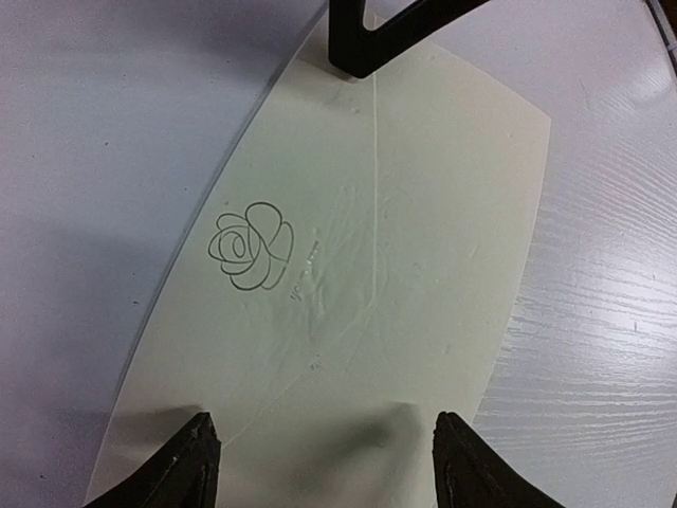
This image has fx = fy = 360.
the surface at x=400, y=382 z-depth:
4 in.
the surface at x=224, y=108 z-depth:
4 in.
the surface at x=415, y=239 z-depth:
4 in.
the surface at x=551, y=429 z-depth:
4 in.
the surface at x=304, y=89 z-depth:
4 in.
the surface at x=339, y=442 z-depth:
4 in.
